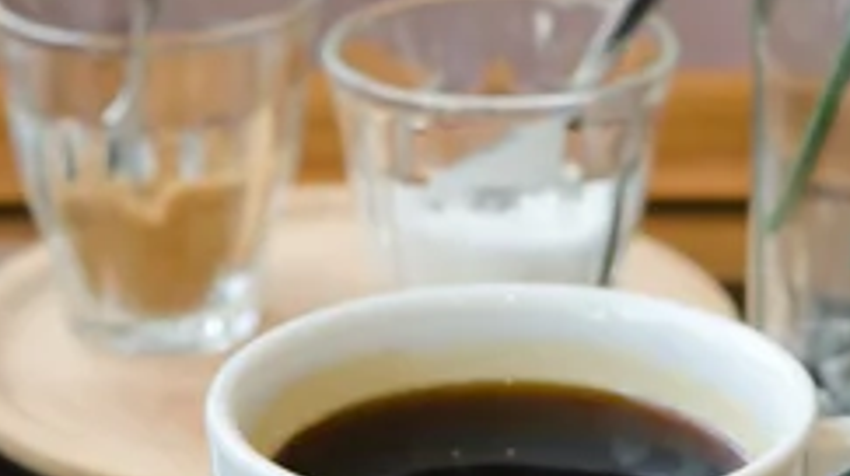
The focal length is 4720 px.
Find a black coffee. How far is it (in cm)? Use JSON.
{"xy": [508, 449], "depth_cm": 77.7}
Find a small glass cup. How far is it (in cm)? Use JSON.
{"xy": [180, 138], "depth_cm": 94.3}
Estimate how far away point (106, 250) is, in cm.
93.5
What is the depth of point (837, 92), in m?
0.873
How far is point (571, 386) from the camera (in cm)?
79.4
